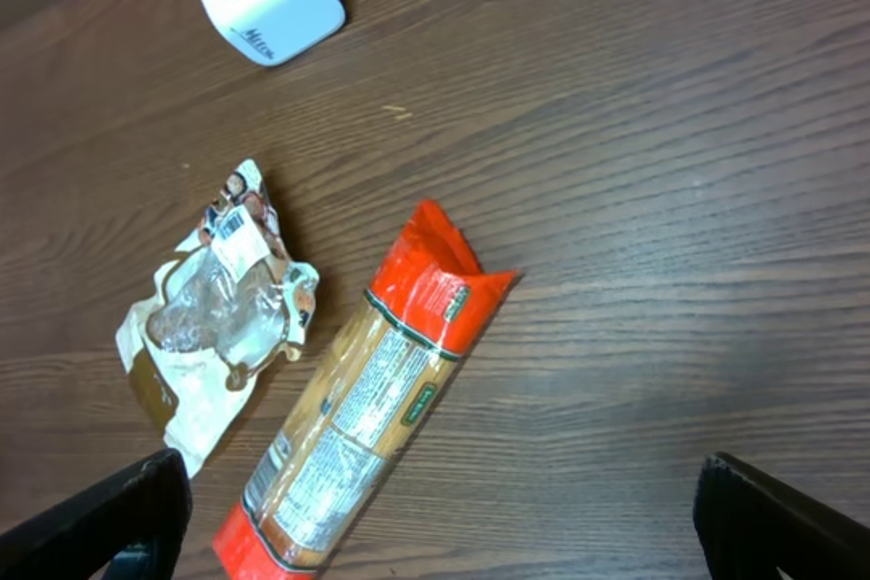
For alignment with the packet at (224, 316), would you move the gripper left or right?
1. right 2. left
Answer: 2.
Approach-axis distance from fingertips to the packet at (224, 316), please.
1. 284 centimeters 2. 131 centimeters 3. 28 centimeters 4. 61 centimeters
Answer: 3.
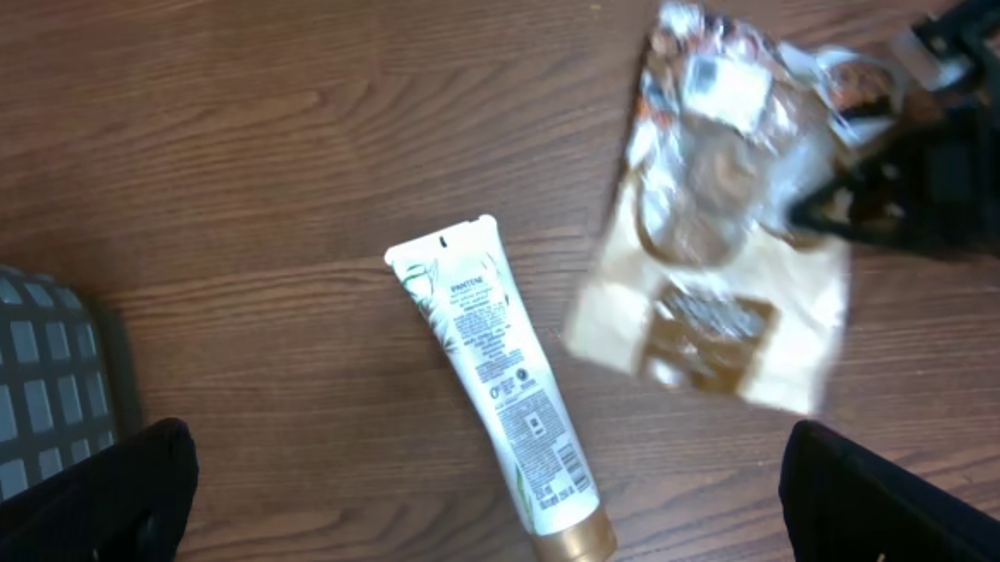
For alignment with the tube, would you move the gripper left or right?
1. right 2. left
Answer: 2.
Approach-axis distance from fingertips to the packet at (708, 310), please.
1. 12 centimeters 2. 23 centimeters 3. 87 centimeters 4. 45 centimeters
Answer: 2.
